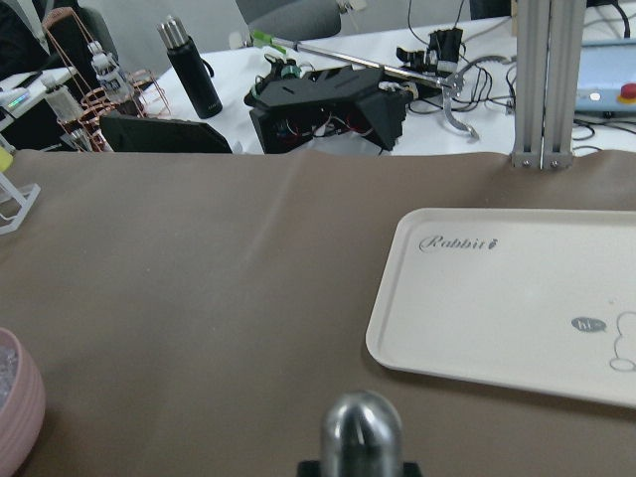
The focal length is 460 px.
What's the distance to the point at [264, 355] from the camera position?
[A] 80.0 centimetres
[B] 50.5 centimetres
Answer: B
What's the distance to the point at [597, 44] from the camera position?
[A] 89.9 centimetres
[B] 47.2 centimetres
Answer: A
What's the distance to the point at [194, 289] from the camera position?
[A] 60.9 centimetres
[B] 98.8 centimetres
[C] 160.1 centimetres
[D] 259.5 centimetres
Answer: A
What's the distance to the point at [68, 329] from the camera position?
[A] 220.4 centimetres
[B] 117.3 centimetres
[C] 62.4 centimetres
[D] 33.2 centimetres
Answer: C
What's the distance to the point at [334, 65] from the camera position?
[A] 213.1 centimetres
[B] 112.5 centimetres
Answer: B
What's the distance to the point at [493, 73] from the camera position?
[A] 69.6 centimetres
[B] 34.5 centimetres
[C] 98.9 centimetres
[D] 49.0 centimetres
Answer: C
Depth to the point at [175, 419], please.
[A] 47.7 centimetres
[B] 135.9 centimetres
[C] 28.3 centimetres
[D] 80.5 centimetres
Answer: A
